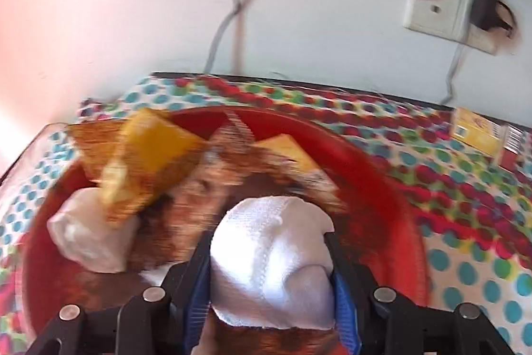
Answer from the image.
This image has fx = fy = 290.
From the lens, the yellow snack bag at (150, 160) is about 222 millimetres away.
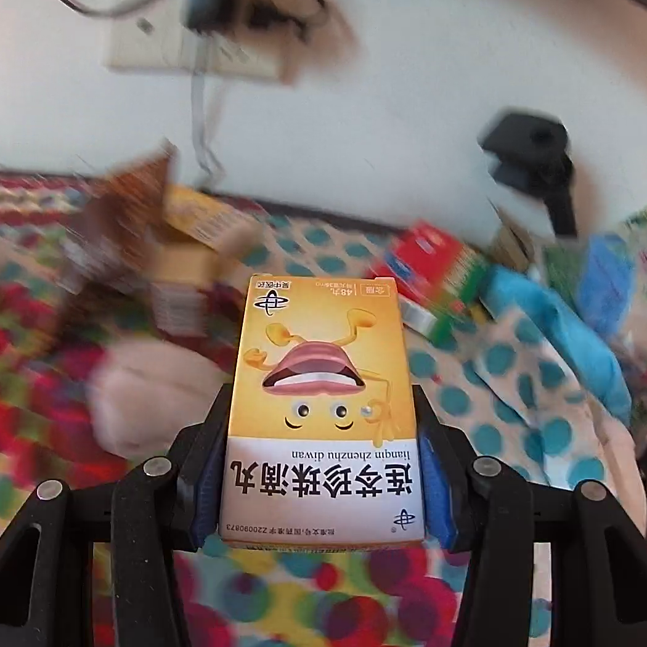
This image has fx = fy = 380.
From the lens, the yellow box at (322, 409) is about 95 millimetres away.
